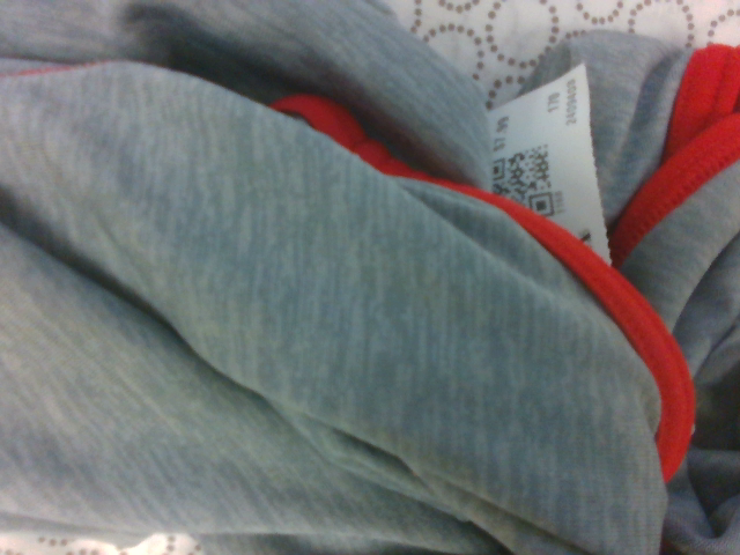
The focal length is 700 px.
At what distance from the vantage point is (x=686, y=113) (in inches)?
6.22

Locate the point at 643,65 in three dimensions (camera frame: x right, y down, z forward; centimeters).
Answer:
(6.1, -4.6, 15.9)

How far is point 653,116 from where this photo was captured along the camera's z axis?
0.519 feet

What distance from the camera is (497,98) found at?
0.168 m

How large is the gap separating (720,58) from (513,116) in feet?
0.173

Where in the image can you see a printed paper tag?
(549, 162)

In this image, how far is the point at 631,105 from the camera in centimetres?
15.6

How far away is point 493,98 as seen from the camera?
0.550ft

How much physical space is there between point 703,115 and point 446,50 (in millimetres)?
59

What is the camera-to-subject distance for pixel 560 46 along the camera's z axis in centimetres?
15.9

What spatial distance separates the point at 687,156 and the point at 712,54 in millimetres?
28

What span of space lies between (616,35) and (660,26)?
1.8cm

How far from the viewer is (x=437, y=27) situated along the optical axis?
162 mm

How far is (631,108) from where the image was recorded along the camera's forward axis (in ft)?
0.511

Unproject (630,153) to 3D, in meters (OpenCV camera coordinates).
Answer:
(0.058, -0.026, 0.158)
